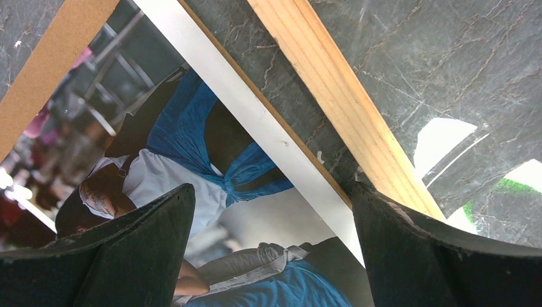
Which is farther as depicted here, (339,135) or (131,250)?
(339,135)

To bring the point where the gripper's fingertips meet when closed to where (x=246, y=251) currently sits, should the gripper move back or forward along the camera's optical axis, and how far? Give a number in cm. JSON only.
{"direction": "forward", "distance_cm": 2.4}

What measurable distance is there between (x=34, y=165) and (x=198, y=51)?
0.136 meters

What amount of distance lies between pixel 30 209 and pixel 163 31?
0.160 metres

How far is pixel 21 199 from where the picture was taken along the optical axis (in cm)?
18.6

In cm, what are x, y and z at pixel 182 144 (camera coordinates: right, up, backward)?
(-5.2, 0.5, -15.3)

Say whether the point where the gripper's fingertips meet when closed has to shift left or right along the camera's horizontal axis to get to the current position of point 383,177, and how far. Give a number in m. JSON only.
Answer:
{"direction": "right", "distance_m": 0.054}

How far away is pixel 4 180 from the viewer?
0.182m

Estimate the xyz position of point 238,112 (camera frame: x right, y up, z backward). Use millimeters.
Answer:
(-19, 21, -141)

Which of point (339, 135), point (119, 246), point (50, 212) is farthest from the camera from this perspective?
point (50, 212)

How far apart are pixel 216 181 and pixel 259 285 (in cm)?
7.9

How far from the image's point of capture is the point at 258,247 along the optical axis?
171mm

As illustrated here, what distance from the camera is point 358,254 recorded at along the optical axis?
16.1 centimetres

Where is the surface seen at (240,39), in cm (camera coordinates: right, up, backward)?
(-1.7, 5.5, -13.2)

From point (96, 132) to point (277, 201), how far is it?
11.2 centimetres

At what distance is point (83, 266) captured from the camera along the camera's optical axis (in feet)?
0.205

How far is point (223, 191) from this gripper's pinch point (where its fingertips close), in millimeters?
30

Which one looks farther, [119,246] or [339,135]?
[339,135]

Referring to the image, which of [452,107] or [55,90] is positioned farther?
[55,90]

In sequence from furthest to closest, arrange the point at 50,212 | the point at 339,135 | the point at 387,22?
1. the point at 50,212
2. the point at 339,135
3. the point at 387,22

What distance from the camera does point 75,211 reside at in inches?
7.20

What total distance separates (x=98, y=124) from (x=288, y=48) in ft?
0.383

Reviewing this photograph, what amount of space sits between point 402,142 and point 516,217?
7.2cm

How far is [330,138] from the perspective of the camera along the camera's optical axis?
142 millimetres

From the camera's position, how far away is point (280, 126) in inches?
5.53

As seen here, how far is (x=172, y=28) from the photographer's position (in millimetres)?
131

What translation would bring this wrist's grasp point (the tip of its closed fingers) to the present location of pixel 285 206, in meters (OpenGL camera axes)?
(0.008, -0.011, -0.008)
